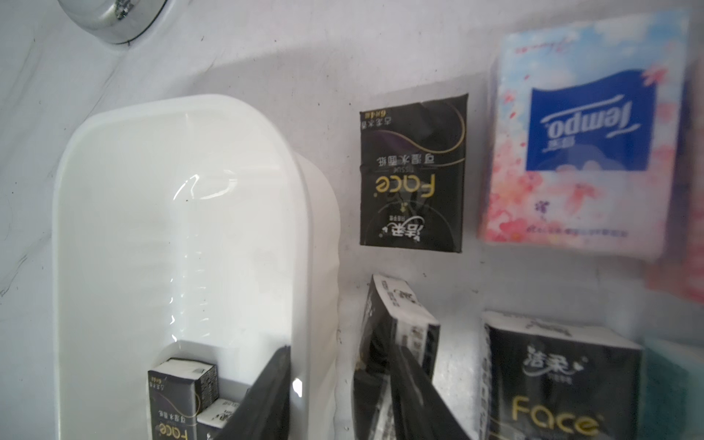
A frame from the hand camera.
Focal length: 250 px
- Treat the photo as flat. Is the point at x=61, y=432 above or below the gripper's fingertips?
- In the photo, the point at x=61, y=432 is below the gripper's fingertips.
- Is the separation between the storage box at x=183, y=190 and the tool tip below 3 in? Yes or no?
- no
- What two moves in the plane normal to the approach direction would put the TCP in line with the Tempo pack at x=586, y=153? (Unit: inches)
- Shift 3.1 in to the right and 2.8 in up.
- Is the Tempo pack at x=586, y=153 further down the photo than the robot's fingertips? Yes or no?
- No.
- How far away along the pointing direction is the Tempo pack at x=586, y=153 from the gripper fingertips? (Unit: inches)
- About 0.8 in.
